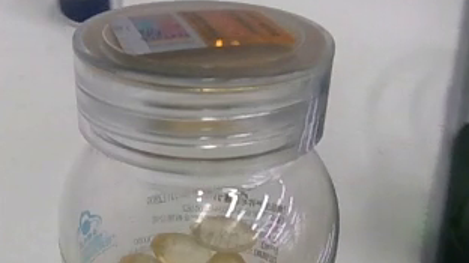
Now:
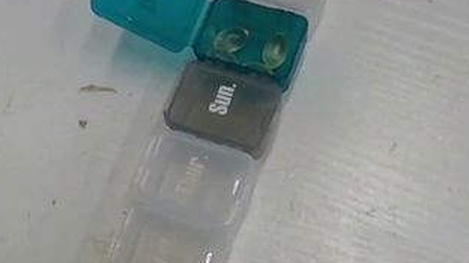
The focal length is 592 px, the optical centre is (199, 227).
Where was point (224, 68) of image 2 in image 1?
out of view
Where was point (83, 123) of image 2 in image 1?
out of view
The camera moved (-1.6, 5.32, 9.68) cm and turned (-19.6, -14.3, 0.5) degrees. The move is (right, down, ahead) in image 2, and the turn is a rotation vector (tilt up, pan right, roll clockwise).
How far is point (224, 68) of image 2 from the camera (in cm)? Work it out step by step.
Same point in image 1: out of view, so can't triangulate
Depth by eye: about 22.1 cm
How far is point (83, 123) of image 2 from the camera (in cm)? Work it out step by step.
Same point in image 1: out of view, so can't triangulate
Depth by eye: about 25.0 cm
